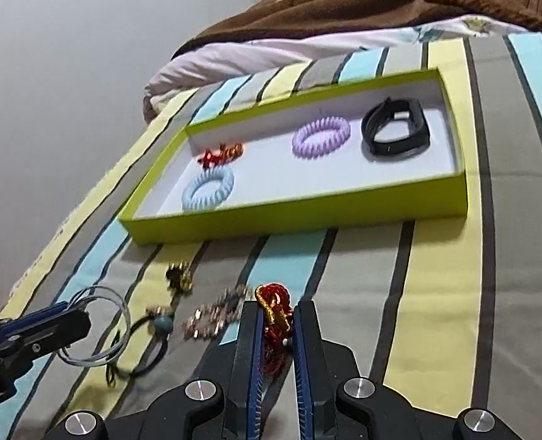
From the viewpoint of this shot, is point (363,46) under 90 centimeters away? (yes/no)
yes
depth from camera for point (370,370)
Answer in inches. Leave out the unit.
7.0
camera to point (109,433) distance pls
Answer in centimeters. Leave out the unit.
6.4
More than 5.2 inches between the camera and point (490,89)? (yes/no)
yes
